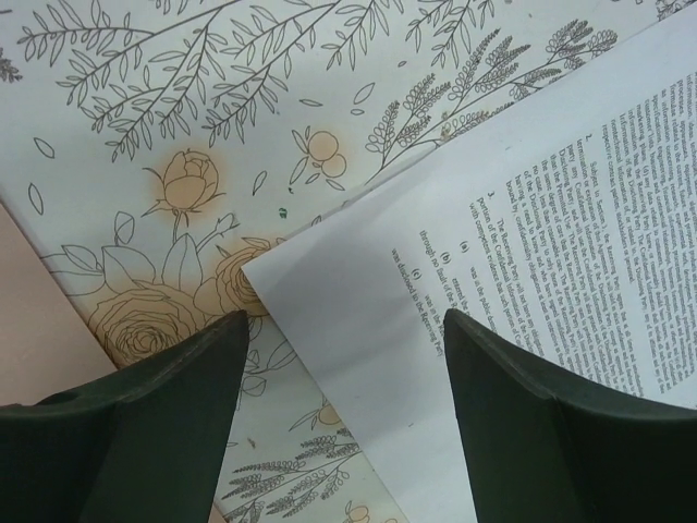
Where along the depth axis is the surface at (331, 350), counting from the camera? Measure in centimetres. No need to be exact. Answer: The surface at (331, 350) is at a depth of 17 cm.
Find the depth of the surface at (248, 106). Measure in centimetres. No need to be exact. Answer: The estimated depth of the surface at (248, 106) from the camera is 13 cm.
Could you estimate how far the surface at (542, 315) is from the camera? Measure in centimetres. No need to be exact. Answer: The range from the camera to the surface at (542, 315) is 19 cm.
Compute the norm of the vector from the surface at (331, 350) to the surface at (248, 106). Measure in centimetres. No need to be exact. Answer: distance from the surface at (331, 350) to the surface at (248, 106) is roughly 9 cm
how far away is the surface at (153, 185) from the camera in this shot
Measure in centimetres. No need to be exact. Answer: Seen from the camera, the surface at (153, 185) lies at a depth of 13 cm.
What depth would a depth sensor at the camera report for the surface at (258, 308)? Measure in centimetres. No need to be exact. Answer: The distance from the camera to the surface at (258, 308) is 15 cm.
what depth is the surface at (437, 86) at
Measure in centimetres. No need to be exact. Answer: From where the picture was taken, the surface at (437, 86) is about 15 cm away.
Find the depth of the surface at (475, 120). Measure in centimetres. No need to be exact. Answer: The distance from the camera to the surface at (475, 120) is 15 cm.
